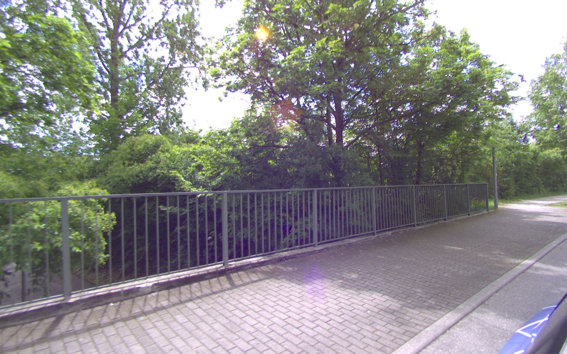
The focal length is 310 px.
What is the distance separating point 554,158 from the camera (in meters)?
25.8

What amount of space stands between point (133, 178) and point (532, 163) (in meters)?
27.7

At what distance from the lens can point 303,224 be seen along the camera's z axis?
375 inches

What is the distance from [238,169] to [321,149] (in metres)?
3.45

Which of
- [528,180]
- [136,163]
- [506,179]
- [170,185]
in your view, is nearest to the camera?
[170,185]

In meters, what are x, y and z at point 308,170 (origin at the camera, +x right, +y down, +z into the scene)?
(0.61, -0.15, 7.80)

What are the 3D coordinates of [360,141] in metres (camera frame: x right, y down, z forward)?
(2.64, -1.16, 10.87)

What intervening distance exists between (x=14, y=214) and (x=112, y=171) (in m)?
7.75

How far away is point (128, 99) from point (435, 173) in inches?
566

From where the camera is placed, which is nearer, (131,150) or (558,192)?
(131,150)

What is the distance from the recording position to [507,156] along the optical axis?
62.9 feet

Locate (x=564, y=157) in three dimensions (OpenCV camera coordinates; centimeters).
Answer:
(2300, -155, 2619)

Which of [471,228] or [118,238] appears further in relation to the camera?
[118,238]

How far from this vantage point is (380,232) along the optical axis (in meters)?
11.0

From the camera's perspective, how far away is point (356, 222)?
24.0 ft

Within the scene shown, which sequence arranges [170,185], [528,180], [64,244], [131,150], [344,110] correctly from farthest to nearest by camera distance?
[528,180] > [64,244] > [131,150] > [170,185] > [344,110]

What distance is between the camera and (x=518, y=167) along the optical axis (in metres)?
21.3

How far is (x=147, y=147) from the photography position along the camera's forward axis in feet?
45.0

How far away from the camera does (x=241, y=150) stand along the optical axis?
9.73 metres

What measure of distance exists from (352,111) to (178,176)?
5810mm

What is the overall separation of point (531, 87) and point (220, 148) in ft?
56.2

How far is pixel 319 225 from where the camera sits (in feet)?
26.8

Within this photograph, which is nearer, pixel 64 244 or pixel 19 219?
pixel 19 219
